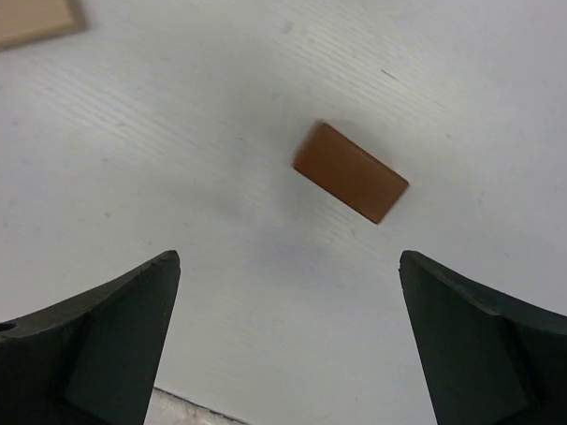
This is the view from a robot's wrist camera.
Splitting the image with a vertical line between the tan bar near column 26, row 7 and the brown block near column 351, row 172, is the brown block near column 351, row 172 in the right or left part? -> right
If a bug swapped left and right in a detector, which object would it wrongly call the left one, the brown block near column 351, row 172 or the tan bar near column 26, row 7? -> the brown block
